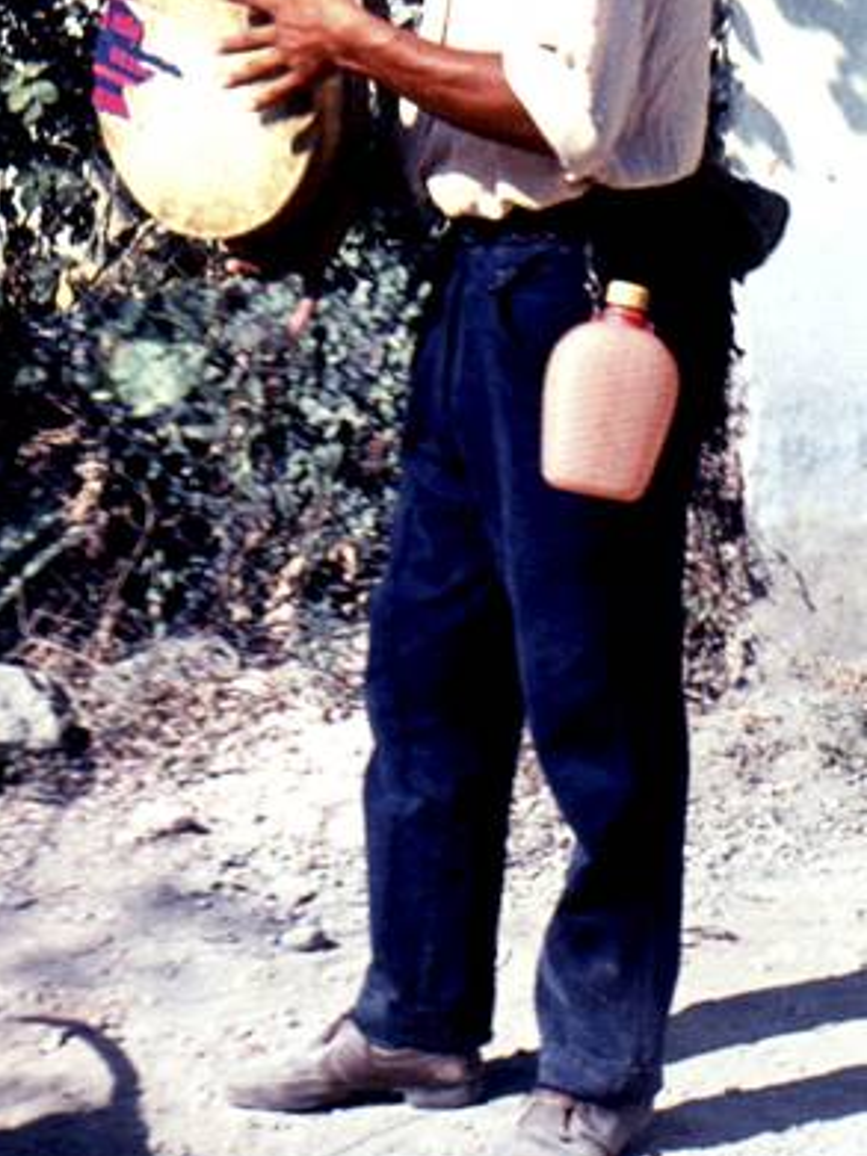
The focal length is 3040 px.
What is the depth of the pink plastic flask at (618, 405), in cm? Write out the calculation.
Edge pixels: (633, 283), (590, 499)
True size ≈ 26.1 cm
Size in the image = √((633 - 590)² + (499 - 283)²) = 220 px
Distance from the camera = focal length × true size / size in the image = 3040 × 26.1 / 220 = 360.7 cm
